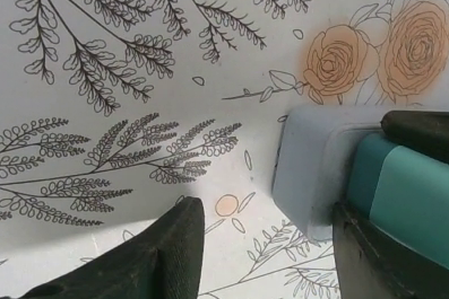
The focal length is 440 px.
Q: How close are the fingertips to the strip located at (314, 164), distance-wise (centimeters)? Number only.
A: 2.3
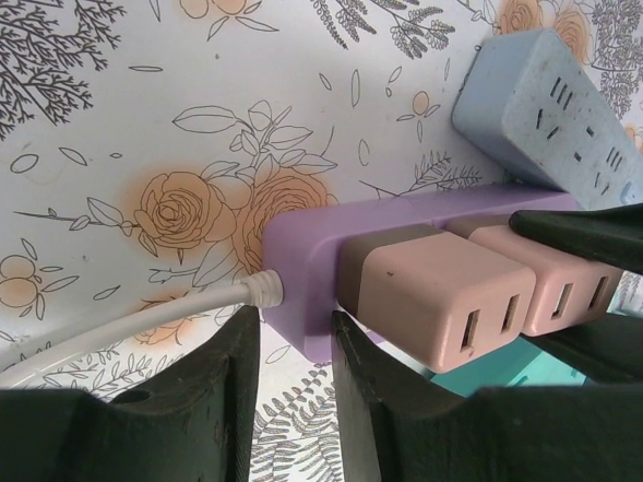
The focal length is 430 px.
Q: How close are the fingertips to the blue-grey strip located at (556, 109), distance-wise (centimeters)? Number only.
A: 14.4
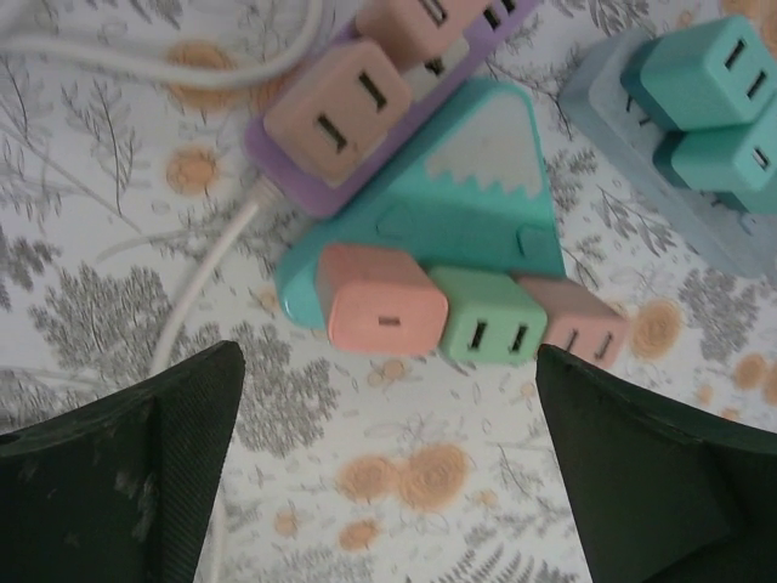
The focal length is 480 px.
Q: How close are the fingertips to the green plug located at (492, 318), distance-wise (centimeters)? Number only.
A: 4.7
